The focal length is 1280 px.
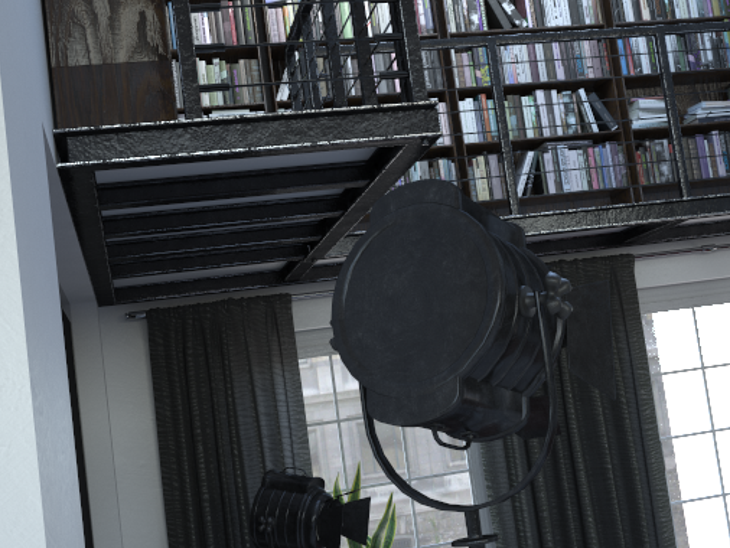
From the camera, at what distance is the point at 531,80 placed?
645cm

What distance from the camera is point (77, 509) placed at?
7.94 ft

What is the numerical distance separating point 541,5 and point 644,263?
146 centimetres

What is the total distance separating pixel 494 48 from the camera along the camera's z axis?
18.8 ft

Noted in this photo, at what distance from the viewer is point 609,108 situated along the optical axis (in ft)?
21.6

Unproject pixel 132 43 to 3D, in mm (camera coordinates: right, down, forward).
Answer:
(-580, -578, 3260)

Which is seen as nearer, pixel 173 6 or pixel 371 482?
pixel 173 6

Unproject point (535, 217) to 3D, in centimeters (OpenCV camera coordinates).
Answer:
(76, -25, 565)

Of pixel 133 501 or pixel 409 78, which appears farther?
pixel 133 501

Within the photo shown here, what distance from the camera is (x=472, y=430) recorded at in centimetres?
198

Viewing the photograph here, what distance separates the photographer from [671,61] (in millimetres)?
6600

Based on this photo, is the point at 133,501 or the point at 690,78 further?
the point at 690,78

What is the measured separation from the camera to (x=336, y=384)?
6.50 m

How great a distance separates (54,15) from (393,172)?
1027 millimetres

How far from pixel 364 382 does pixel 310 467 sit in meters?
4.36

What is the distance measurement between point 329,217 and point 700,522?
10.9 ft

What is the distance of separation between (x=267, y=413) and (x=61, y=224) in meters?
2.48

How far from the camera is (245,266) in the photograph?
6014 millimetres

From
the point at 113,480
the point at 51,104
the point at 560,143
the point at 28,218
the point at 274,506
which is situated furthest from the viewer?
the point at 560,143

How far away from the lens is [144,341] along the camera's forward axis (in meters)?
6.23

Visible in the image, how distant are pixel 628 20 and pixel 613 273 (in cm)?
133

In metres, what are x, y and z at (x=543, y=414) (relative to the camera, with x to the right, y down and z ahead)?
(0.30, 0.24, 2.16)

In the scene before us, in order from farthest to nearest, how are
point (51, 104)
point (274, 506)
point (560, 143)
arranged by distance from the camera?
point (560, 143) > point (274, 506) > point (51, 104)
